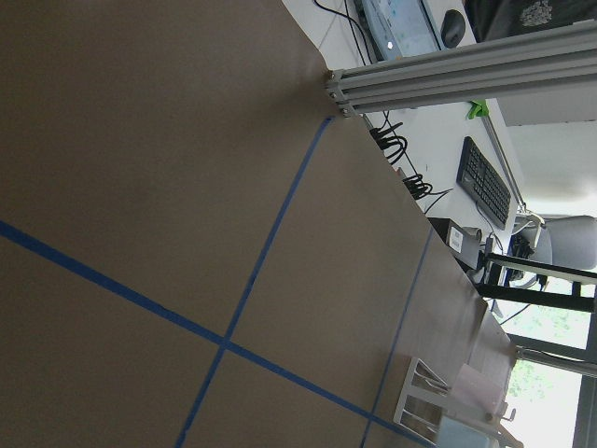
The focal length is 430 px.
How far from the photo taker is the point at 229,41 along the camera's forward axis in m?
0.492

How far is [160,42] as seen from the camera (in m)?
0.430

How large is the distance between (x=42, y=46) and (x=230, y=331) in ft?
1.138

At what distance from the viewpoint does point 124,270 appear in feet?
1.372

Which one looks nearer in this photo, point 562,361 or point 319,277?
point 319,277

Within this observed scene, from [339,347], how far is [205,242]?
12.51 inches

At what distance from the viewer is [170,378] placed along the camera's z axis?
0.464m

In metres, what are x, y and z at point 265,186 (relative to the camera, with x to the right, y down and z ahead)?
(-0.043, -0.051, 0.549)

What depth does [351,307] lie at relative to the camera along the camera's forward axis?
70.9cm

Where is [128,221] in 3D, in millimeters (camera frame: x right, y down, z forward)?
(-165, -5, 418)

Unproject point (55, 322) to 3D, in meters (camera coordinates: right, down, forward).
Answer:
(-0.211, 0.083, 0.375)

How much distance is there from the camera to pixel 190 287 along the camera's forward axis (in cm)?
47.6

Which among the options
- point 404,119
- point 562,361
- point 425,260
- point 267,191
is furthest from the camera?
point 562,361

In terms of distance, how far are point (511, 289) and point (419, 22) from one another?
2.598 feet

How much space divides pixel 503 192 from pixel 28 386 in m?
1.500

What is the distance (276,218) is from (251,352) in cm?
17.3

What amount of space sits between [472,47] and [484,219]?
41.05 inches

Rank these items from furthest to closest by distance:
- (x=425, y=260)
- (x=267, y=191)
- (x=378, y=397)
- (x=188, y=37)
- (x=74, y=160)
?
(x=425, y=260) → (x=378, y=397) → (x=267, y=191) → (x=188, y=37) → (x=74, y=160)

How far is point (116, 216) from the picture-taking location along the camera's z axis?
409 millimetres

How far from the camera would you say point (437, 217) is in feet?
3.595

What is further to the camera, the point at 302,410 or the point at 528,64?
the point at 302,410

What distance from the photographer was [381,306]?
779 millimetres

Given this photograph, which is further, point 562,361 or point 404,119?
point 562,361
